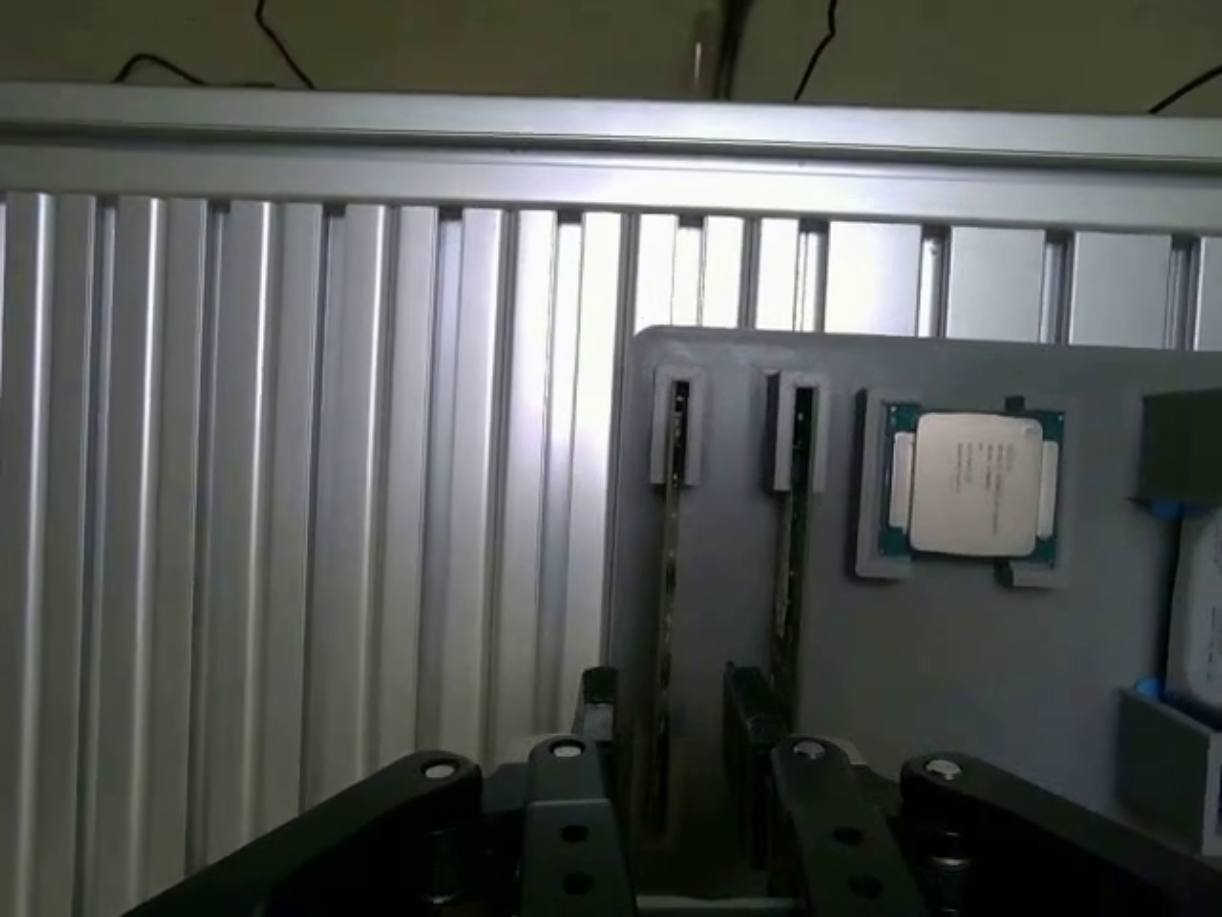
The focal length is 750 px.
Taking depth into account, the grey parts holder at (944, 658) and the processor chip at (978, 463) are 6.4 centimetres apart.
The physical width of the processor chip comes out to 3.8 centimetres.
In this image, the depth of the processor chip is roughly 22.2 centimetres.
